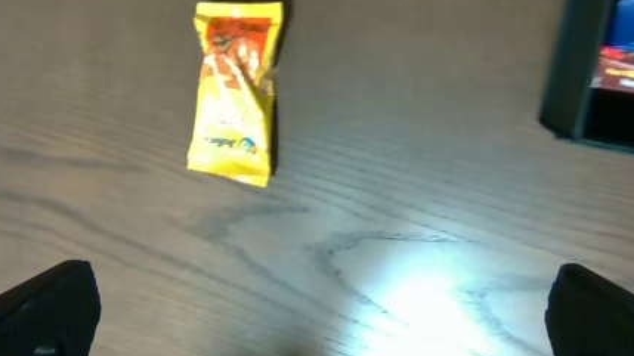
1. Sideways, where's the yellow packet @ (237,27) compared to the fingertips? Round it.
Left by 6 cm.
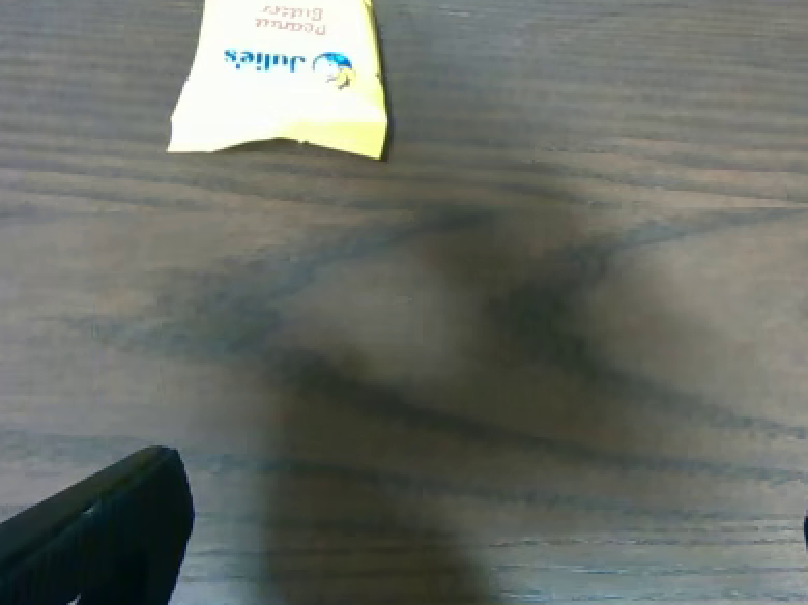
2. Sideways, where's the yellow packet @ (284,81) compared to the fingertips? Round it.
Left by 6 cm.
